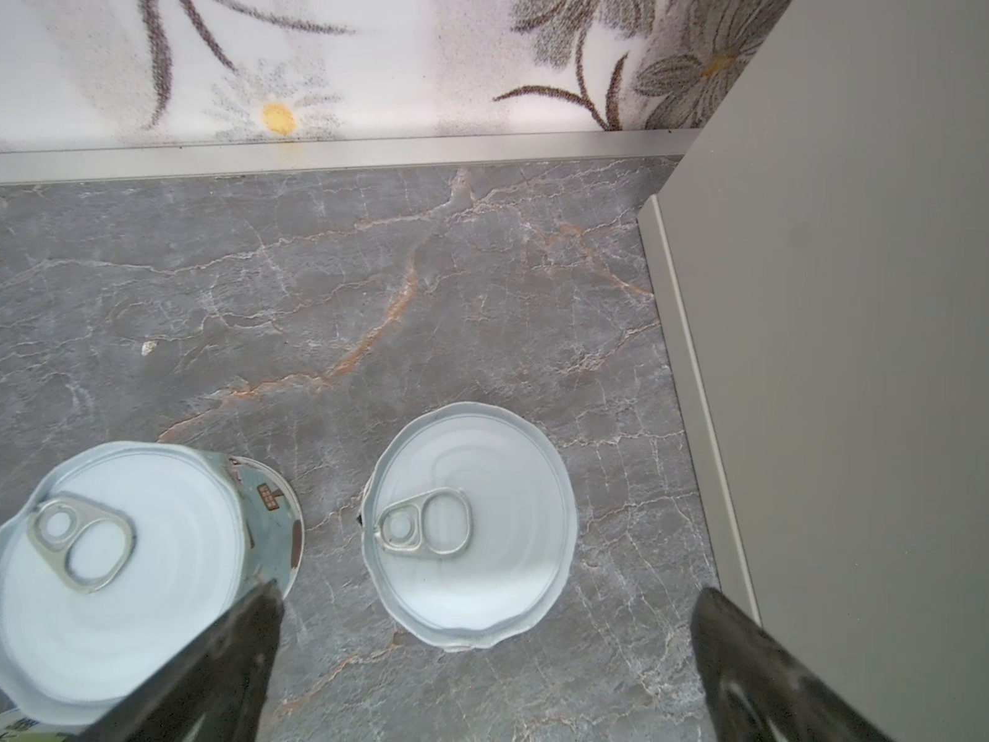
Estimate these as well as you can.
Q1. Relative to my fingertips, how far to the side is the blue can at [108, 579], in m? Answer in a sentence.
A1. To line the gripper up with the blue can at [108, 579], it needs to move 0.114 m left.

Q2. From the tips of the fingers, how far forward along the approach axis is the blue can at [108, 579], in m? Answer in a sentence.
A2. Along the gripper's pointing direction, the blue can at [108, 579] lies ahead of the fingertips by 0.026 m.

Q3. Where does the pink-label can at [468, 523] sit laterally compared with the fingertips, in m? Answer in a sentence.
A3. The off-center distance of the pink-label can at [468, 523] from the gripper centerline is 0.004 m left.

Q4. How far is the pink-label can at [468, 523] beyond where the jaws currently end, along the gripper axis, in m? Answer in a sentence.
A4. Looking down the gripper's axis, the fingertips are behind the pink-label can at [468, 523] by 0.043 m.

